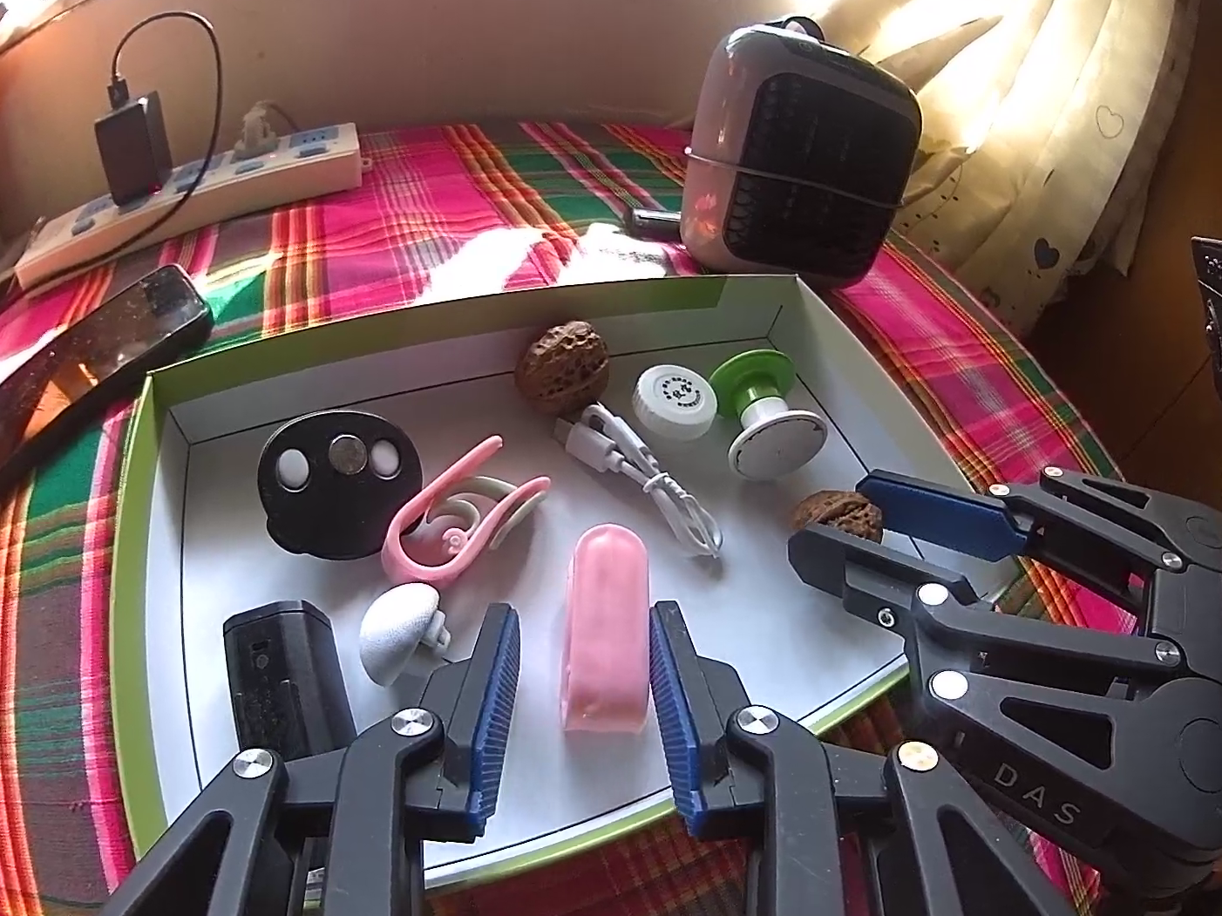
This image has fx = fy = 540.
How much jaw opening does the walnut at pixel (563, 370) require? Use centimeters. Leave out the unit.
3.0
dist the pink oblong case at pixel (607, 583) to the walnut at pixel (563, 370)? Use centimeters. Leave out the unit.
7.0
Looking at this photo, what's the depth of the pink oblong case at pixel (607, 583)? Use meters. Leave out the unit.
0.120
